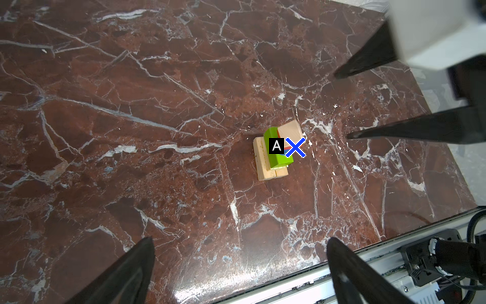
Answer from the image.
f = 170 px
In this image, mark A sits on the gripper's right.
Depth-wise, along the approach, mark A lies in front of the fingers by 16.9 centimetres.
